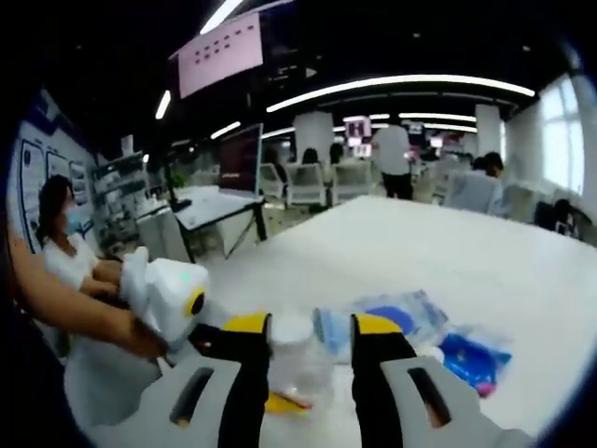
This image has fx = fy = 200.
* **the surface at (200, 291) depth from viewpoint (centimeters):** 13.7
* **the surface at (300, 201) camera range (centimeters):** 253.2
* **less depth (the surface at (159, 215) vs the surface at (395, 313)):** surface at (395, 313)
* **the surface at (395, 313) ↔ the surface at (200, 291) distance (centimeters):** 30.9
* **estimated 3D distance, the surface at (159, 215) to the surface at (300, 201) (centimeters):** 169.0
* **viewer distance to the surface at (224, 191) (centimeters):** 78.2
* **the surface at (465, 141) camera distance (centimeters):** 395.5
